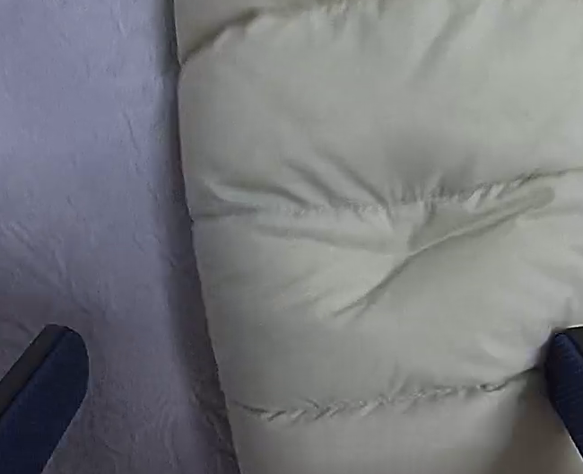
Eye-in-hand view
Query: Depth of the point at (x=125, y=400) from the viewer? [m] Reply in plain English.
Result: Depth: 0.148 m.
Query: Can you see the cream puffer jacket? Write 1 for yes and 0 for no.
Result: 1
